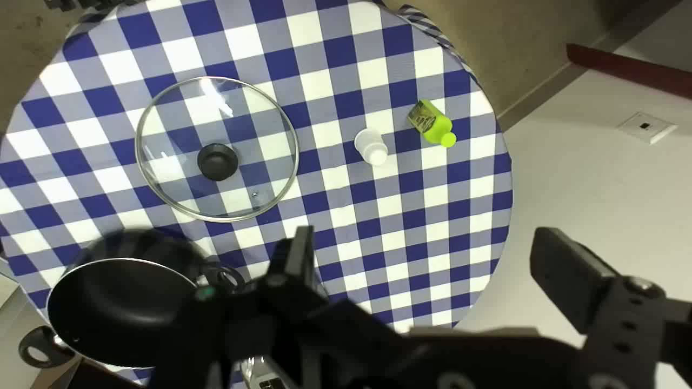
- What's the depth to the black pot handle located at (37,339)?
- 25.4 inches.
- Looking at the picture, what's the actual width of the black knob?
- 2.2 inches.
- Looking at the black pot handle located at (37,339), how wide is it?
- 2.9 inches.
